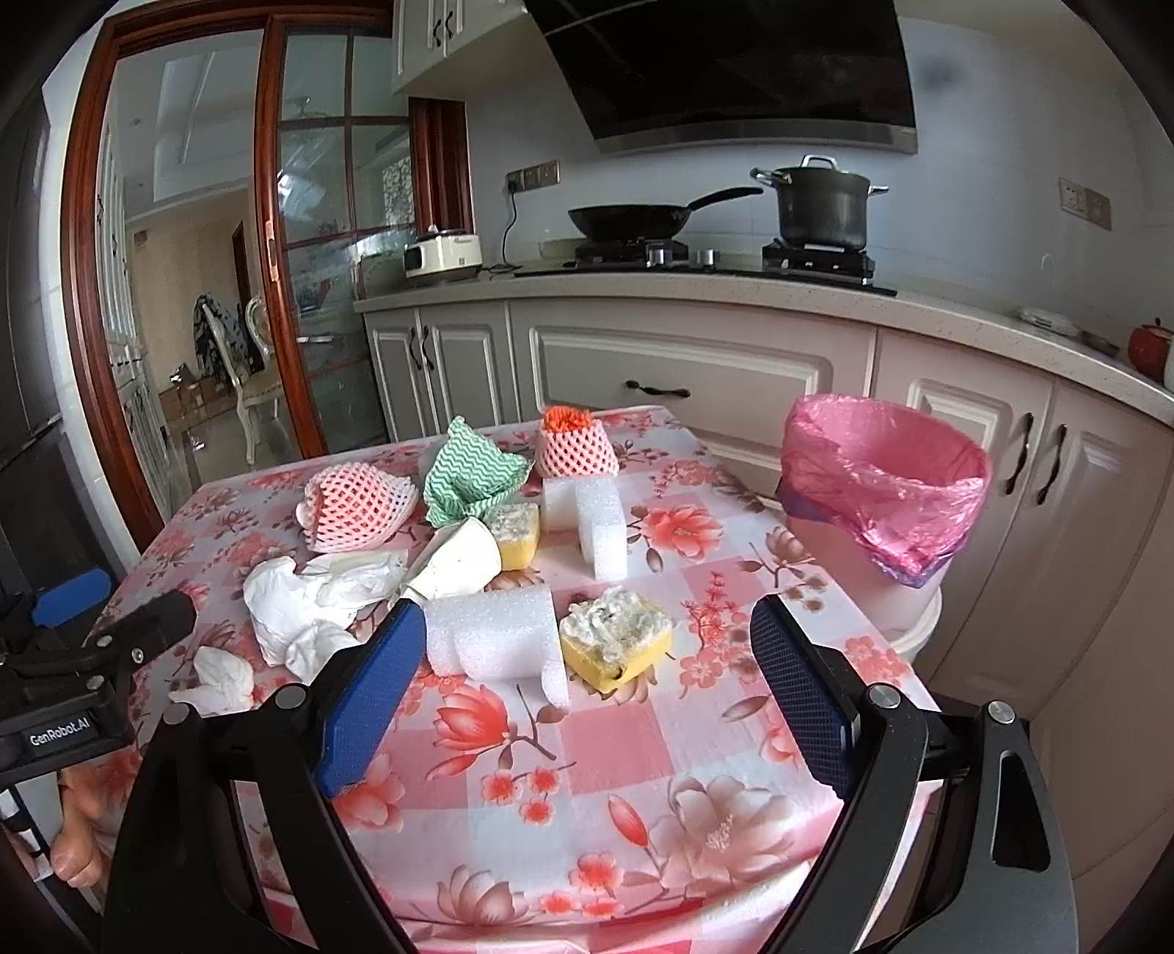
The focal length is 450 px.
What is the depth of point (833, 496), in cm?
36.8
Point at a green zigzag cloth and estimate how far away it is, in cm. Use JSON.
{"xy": [470, 470], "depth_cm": 44.8}
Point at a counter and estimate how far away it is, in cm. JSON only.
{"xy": [698, 294], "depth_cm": 65.3}
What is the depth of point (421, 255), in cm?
133.3
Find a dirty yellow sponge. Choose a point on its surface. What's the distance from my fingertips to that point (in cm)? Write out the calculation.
Where the fingertips would meet: at (593, 610), depth ≈ 12.9 cm
Dirty yellow sponge: at (617, 639), depth ≈ 27.0 cm
Forward = object depth - fingertip depth = 27.0 - 12.9 = 14.1 cm
Right of the fingertips ≈ 1.6 cm
Down from the fingertips ≈ 5.9 cm
Total distance = √(forward² + right² + down²) = √(14.1² + 1.6² + 5.9²) = 15.4 cm
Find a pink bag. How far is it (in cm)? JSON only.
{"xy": [881, 478], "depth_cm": 32.6}
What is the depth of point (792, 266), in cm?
73.7
